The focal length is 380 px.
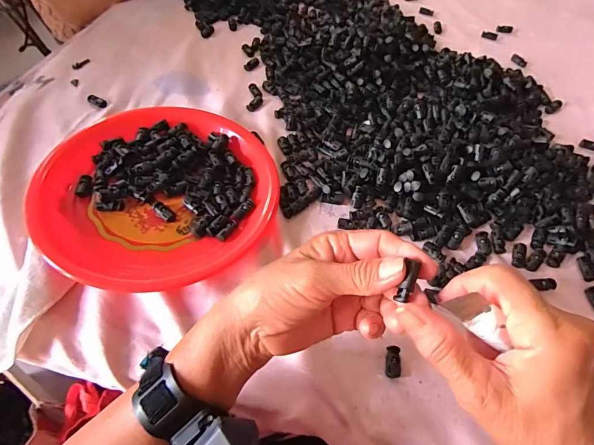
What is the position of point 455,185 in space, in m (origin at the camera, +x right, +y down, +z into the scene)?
(0.188, -0.044, 0.447)

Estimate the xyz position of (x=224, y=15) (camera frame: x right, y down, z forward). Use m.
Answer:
(-0.129, -0.367, 0.671)

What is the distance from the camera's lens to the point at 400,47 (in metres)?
0.581

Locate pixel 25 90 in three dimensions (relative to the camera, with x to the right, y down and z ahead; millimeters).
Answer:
(-380, -186, 539)

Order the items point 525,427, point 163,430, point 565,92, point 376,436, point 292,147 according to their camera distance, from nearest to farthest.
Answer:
1. point 525,427
2. point 163,430
3. point 376,436
4. point 292,147
5. point 565,92

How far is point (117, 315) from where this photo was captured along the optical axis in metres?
0.369

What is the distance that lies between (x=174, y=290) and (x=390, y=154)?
0.288 m

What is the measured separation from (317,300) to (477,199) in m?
0.287

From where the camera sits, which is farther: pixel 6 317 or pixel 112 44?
pixel 112 44

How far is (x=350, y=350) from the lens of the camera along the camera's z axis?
356mm

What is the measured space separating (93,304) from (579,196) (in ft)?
1.801

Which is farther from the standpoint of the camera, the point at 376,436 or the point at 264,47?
the point at 264,47

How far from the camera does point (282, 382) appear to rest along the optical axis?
34.4 centimetres

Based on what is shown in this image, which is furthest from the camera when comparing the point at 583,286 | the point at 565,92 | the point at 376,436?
the point at 565,92

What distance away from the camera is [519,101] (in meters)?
0.537

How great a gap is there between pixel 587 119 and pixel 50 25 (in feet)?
3.511

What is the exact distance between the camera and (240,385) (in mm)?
282

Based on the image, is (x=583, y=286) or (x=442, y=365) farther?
(x=583, y=286)

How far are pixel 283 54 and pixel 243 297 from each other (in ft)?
1.503

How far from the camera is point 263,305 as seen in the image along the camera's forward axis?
0.250 m

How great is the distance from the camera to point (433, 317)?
8.32 inches

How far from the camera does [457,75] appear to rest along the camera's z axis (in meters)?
0.563

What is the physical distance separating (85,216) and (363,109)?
373 mm
